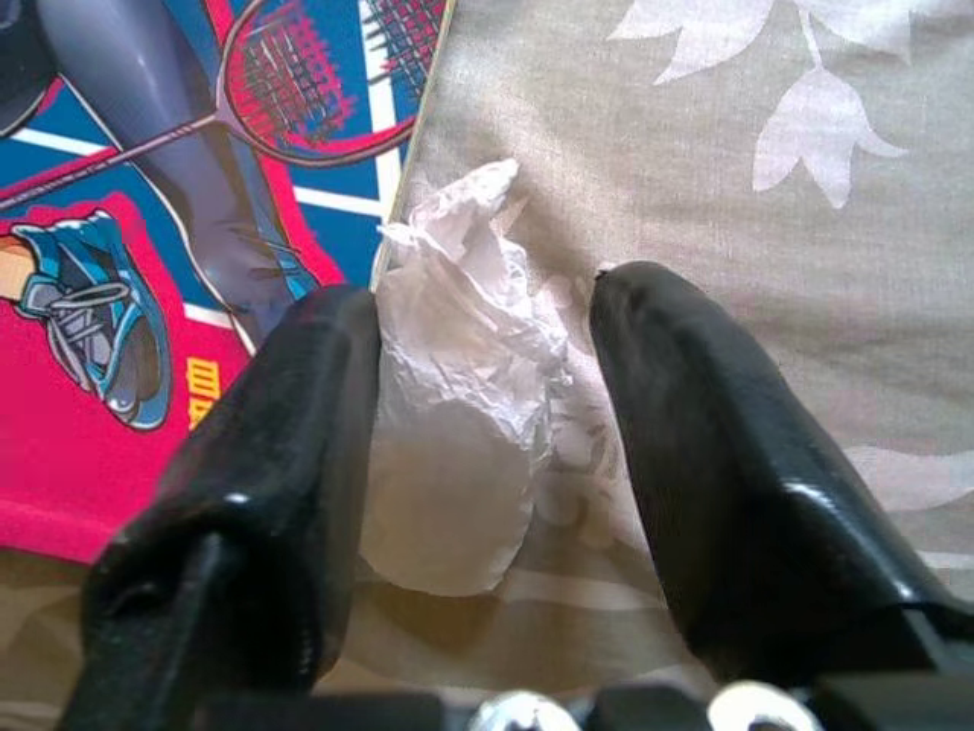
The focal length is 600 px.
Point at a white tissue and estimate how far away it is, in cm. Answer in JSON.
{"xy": [472, 364], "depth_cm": 9.5}
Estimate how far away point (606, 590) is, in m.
0.110
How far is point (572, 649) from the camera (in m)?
0.109
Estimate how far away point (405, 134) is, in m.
0.120
